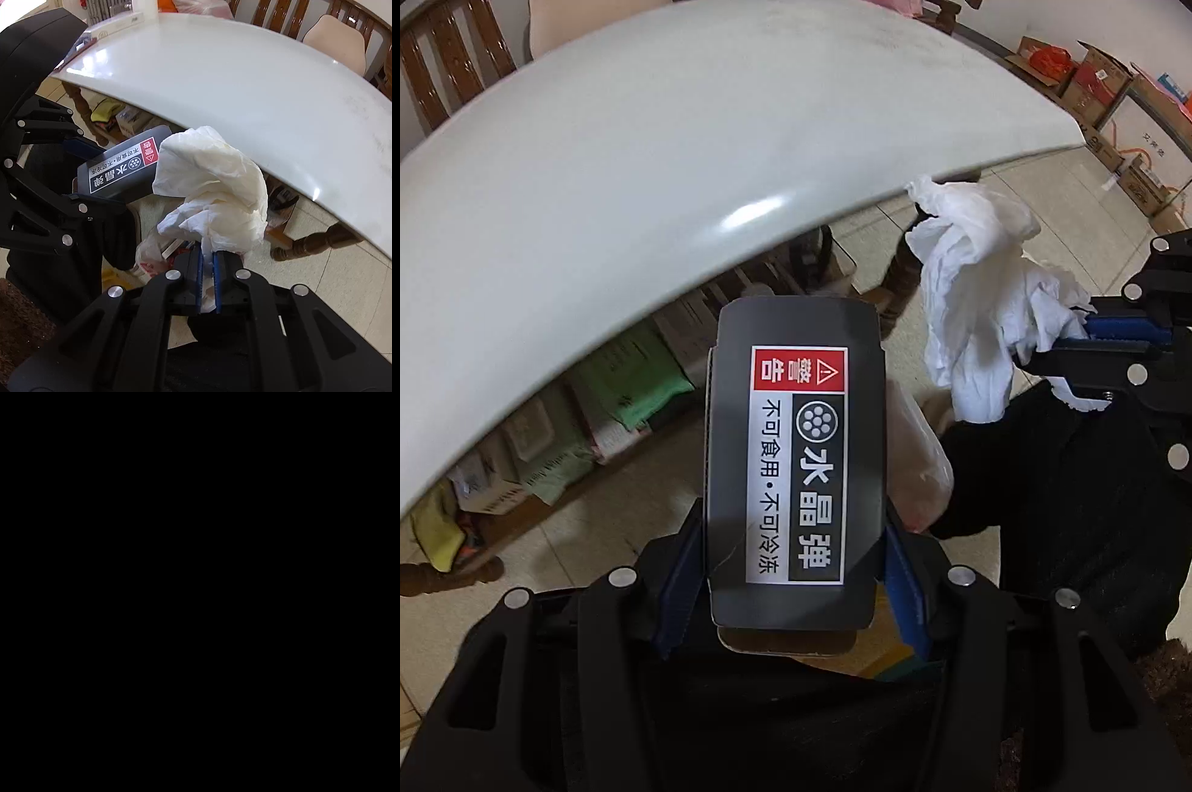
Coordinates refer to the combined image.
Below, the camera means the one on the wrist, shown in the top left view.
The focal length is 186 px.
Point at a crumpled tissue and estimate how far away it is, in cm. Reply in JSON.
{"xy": [213, 187], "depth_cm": 10.1}
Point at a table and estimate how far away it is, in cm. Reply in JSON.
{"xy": [237, 90], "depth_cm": 21.0}
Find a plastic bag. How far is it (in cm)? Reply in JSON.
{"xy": [150, 256], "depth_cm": 44.5}
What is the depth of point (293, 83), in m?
0.23
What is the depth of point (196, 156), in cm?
9.2
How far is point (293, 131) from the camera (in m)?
0.19
